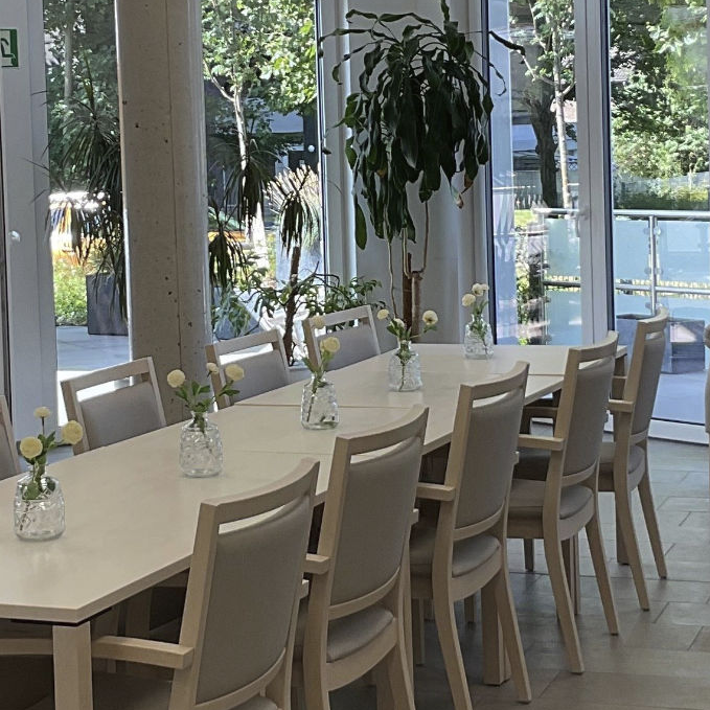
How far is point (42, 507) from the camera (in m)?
3.531
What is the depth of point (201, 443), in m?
4.203
